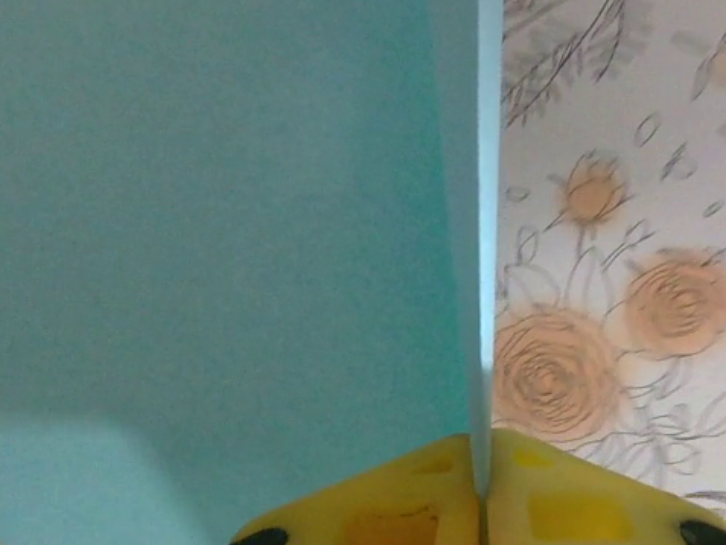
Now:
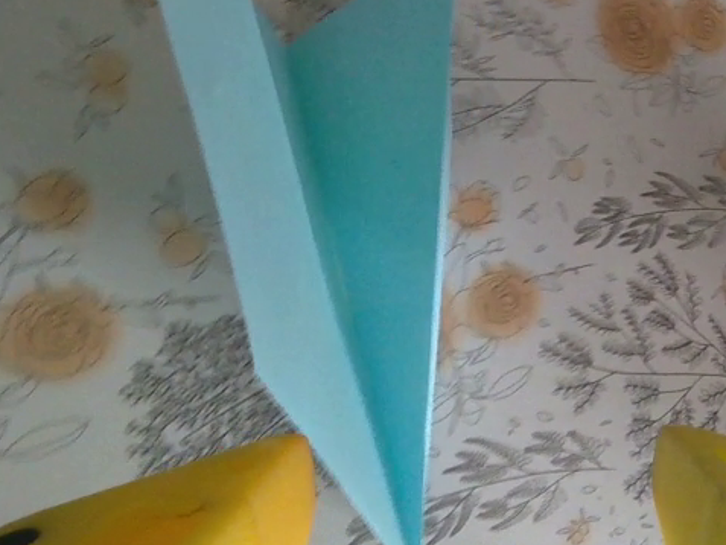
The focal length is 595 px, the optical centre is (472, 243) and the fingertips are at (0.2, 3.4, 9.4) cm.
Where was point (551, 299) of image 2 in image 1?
out of view
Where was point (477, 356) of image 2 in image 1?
[665, 387]
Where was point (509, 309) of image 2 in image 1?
[691, 312]
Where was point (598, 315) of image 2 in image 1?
out of view
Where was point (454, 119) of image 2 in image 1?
[518, 91]
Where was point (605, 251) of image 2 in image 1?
out of view
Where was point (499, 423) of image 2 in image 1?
out of view
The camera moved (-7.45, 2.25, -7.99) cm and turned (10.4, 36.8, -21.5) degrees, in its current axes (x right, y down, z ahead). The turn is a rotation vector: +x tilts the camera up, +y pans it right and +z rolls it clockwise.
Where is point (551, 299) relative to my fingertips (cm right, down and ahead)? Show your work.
Match in image 1: out of view, so can't triangulate
Depth by eye ≈ 24.2 cm
Right of the camera = (x - centre x) × depth / focal length = (551 - 472) × 24.2 / 595 = 3.2 cm
Down from the camera = (y - centre y) × depth / focal length = (299 - 243) × 24.2 / 595 = 2.3 cm
Offset = (right, down, depth) - fingertips = (3.2, 2.3, 24.2) - (0.2, 3.4, 9.4) = (3.0, -1.1, 14.8) cm
Between the fingers? no
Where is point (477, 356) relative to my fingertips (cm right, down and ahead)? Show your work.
Match in image 1: (665, 387)
Lens distortion: small
Without the rotation = (665, 387) rotated by (-10.4, -36.8, 21.5) degrees = (178, 508)
Shift in x = 178 - 477 = -299 px
Pixels from centre = 178 - 472 = -294 px
Depth = (focal length × move right - pixels from centre × move ahead) / shift = (595 × (-7.45) - (-294) × (-7.99)) / (-299) = (-4432.75 - 2349.06) / (-299) = -6781.81 / (-299) = 22.7 cm
Right of the camera = (x - centre x) × depth / focal length = (477 - 472) × 22.7 / 595 = 0.2 cm
Down from the camera = (y - centre y) × depth / focal length = (356 - 243) × 22.7 / 595 = 4.3 cm
Offset = (right, down, depth) - fingertips = (0.2, 4.3, 22.7) - (0.2, 3.4, 9.4) = (0.0, 0.9, 13.3) cm
Between the fingers? no
